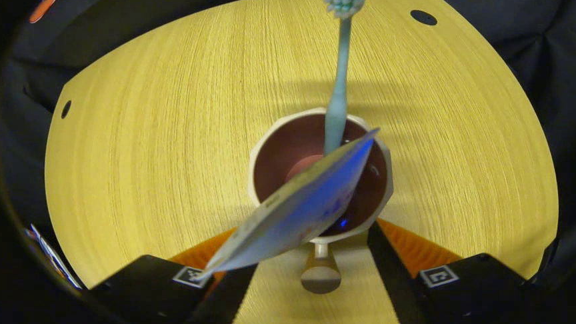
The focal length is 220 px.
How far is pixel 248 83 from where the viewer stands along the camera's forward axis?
0.844 feet

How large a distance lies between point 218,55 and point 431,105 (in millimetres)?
318

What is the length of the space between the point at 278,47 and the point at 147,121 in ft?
0.772

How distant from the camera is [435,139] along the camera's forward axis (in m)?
0.209

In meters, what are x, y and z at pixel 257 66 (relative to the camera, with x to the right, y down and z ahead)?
(-0.046, -0.145, 0.261)

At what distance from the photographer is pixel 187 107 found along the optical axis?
0.264m

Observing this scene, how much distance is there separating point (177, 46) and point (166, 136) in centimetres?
20.5

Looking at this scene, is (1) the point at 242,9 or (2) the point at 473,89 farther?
(1) the point at 242,9

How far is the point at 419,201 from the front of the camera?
0.199 meters

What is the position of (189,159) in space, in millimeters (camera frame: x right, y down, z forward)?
(-125, -1, 250)

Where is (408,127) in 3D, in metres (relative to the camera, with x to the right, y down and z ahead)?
(0.139, -0.043, 0.216)

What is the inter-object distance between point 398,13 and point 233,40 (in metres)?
0.296

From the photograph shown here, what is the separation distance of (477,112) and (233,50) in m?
0.382

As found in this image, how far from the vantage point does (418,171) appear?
0.205 meters

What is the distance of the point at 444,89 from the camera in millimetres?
220

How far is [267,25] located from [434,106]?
0.293 meters

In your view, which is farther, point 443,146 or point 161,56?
point 161,56

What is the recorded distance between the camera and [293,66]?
0.254 m

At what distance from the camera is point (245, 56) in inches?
10.60

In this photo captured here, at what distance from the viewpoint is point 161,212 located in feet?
0.792

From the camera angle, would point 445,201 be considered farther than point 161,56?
No
